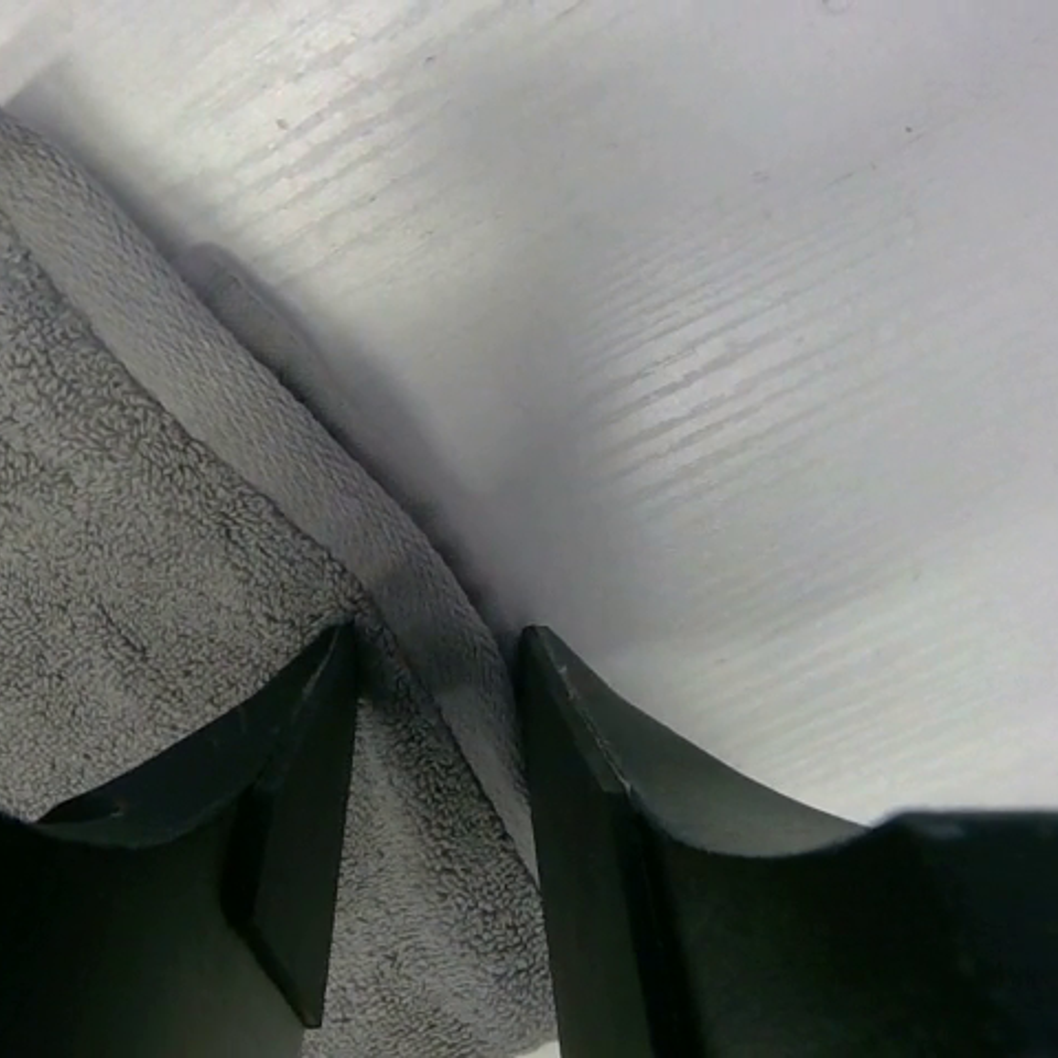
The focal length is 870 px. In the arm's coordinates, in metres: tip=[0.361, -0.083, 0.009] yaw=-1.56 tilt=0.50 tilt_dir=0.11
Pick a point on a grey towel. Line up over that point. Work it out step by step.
Grey towel: pixel (36, 523)
Spot straight below the gripper: (434, 647)
Offset right in the picture ≈ -0.059 m
Offset up in the picture ≈ 0.027 m
Picture right, in the arm's axes = (cos(yaw), sin(yaw)) = (cos(-1.56), sin(-1.56)) = (0.011, -1.000)
Picture up, in the arm's axes = (-sin(yaw), cos(yaw)) = (1.000, 0.011)
Move = offset right × picture right + offset up × picture up = -0.059 × (0.011, -1.000) + 0.027 × (1.000, 0.011) = (0.026, 0.059) m
Target = tip + move = (0.361, -0.083) + (0.026, 0.059) = (0.387, -0.024) m
Distance to move = √(0.026² + 0.059²) = 0.064 m
Lined up to begin with (within 0.02 m)? 0.064 ≥ 0.02, so no
